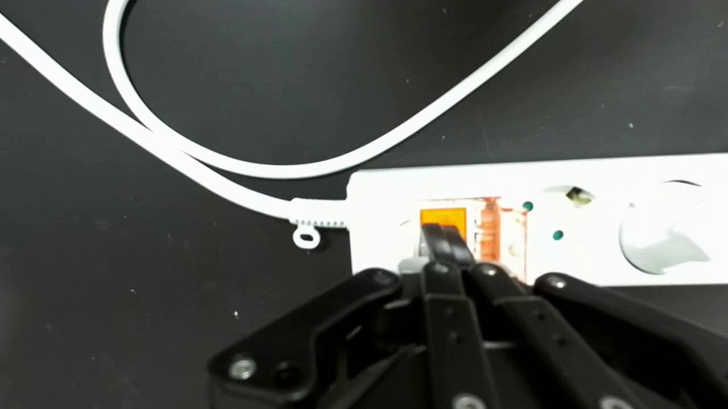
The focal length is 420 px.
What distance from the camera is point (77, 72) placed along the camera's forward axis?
207 mm

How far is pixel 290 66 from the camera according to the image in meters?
0.200

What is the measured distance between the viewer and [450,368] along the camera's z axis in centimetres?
7.7

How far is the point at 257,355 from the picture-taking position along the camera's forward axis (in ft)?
0.292

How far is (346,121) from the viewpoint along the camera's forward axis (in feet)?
0.667

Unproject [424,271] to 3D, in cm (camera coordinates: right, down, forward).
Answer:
(1.8, 2.0, 12.8)

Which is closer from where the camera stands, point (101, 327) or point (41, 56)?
point (41, 56)

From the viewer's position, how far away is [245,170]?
0.688 ft

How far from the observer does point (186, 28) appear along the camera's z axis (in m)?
0.200

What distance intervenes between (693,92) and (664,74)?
0.052ft

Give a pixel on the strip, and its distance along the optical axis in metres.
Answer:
(586,227), 0.180 metres

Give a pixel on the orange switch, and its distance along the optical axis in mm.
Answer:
[443, 217], 177 mm

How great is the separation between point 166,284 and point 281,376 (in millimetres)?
169

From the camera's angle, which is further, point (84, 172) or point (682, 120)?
point (84, 172)

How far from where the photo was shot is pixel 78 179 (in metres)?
0.220

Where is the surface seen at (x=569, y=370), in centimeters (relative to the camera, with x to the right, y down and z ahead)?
(3.8, 3.1, 7.8)

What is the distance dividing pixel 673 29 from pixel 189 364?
29.7 centimetres

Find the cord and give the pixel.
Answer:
[244,199]

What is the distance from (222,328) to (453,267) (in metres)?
0.155

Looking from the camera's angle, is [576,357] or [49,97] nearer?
[576,357]
